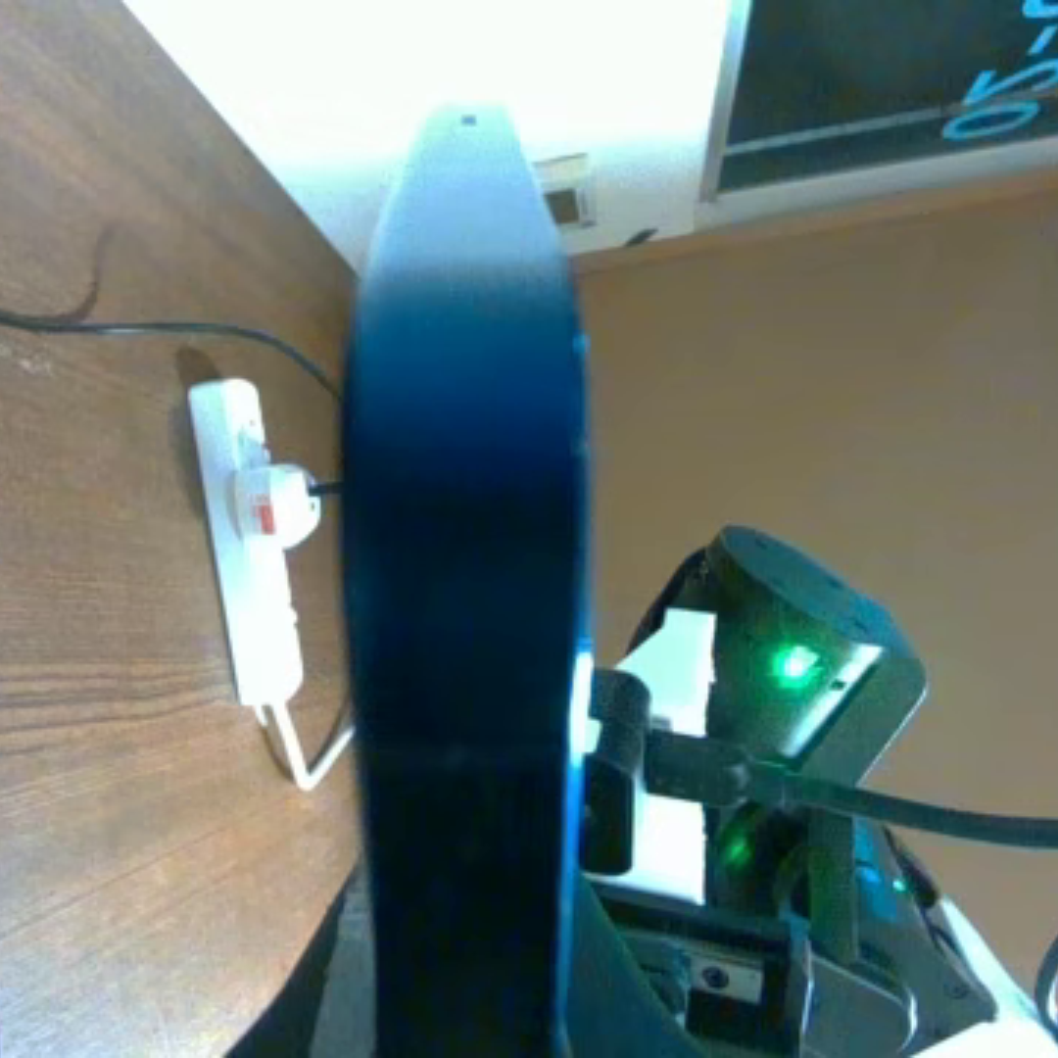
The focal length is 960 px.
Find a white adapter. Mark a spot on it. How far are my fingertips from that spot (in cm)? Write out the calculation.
Where the fingertips would meet: at (465, 869), depth ≈ 9.5 cm
White adapter: at (260, 504), depth ≈ 57.3 cm
Ahead = object depth - fingertip depth = 57.3 - 9.5 = 47.8 cm
Right of the fingertips ≈ -12.8 cm
Down from the fingertips ≈ -5.0 cm
Distance = √(ahead² + right² + down²) = √(47.8² + (-12.8)² + (-5.0)²) = 49.7 cm
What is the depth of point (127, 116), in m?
0.550
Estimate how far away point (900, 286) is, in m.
0.968
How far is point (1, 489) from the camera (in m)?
0.399
